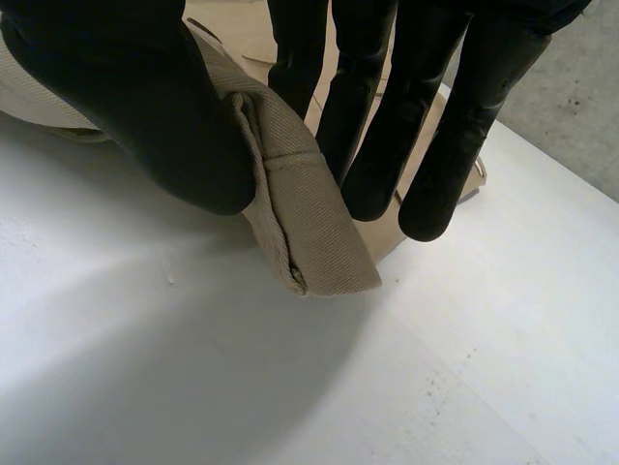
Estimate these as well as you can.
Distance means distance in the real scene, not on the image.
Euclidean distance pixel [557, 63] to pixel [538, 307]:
474 millimetres
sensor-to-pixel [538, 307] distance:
241 millimetres
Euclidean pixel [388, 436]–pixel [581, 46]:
618 millimetres
